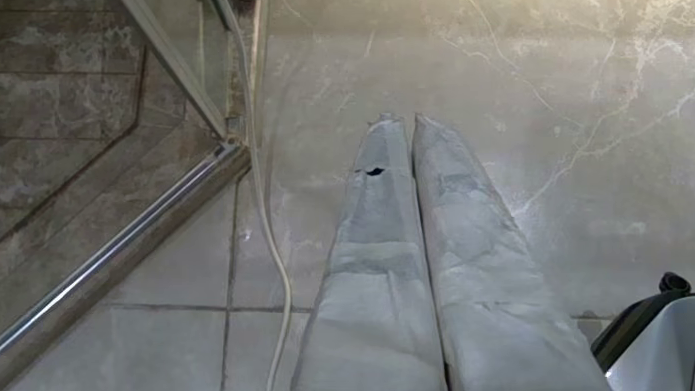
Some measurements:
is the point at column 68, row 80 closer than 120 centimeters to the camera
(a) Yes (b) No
(a) Yes
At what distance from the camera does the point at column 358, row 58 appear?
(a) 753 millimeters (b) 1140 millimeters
(a) 753 millimeters
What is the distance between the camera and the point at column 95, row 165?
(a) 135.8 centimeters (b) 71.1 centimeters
(b) 71.1 centimeters
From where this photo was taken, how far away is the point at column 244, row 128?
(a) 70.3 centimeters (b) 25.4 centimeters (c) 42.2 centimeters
(a) 70.3 centimeters
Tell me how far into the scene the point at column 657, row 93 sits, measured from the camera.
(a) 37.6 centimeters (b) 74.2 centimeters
(b) 74.2 centimeters
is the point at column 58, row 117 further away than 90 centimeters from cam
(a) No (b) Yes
(a) No
